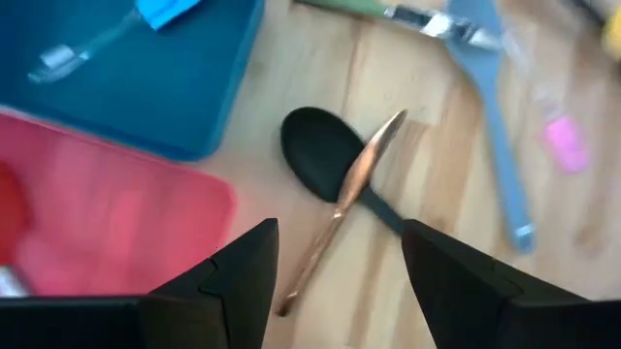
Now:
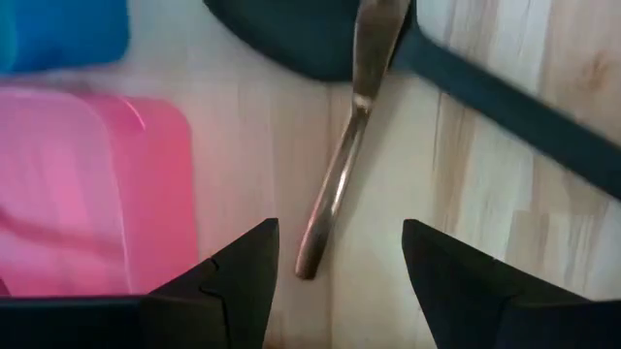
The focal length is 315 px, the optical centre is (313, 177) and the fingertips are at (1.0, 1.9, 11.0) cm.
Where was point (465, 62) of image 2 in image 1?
[388, 206]
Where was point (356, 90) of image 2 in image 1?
[338, 208]
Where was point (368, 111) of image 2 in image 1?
[341, 219]
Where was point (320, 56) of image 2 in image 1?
[325, 187]
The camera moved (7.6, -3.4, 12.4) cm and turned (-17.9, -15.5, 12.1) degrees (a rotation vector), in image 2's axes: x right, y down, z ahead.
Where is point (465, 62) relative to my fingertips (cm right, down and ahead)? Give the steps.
In image 1: (388, 206)
Lens distortion: small
With the camera's turn undone = (388, 206) rotated by (17.9, 15.5, -12.1) degrees = (485, 75)
Shift in x = 485 - 465 = 20 px
Pixels from centre = 485 - 313 = 172 px
Depth = (focal length * move right - pixels from centre * move ahead) / shift = (315 * 7.6 - 172 * 12.4) / 20 = (2394 - 2132.8) / 20 = 261.2 / 20 = 13.1 cm
Right of the camera = (x - centre x) * depth / focal length = (465 - 313) * 13.1 / 315 = 6.3 cm
Down from the camera = (y - centre y) * depth / focal length = (62 - 177) * 13.1 / 315 = -4.8 cm
Offset = (right, down, depth) - fingertips = (6.3, -4.8, 13.1) - (1.0, 1.9, 11.0) = (5.3, -6.7, 2.1) cm
Would the fingertips close on that exact spot? no
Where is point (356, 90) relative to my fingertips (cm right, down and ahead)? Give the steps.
In image 1: (338, 208)
Lens distortion: small
With the camera's turn undone = (338, 208) rotated by (17.9, 15.5, -12.1) degrees = (425, 91)
Shift in x = 425 - 356 = 69 px
Pixels from centre = 425 - 313 = 112 px
Depth = (focal length * move right - pixels from centre * move ahead) / shift = (315 * 7.6 - 112 * 12.4) / 69 = (2394 - 1388.8) / 69 = 1005.2 / 69 = 14.6 cm
Right of the camera = (x - centre x) * depth / focal length = (356 - 313) * 14.6 / 315 = 2.0 cm
Down from the camera = (y - centre y) * depth / focal length = (90 - 177) * 14.6 / 315 = -4.0 cm
Offset = (right, down, depth) - fingertips = (2.0, -4.0, 14.6) - (1.0, 1.9, 11.0) = (1.0, -5.9, 3.6) cm
Would the fingertips close on that exact spot? no
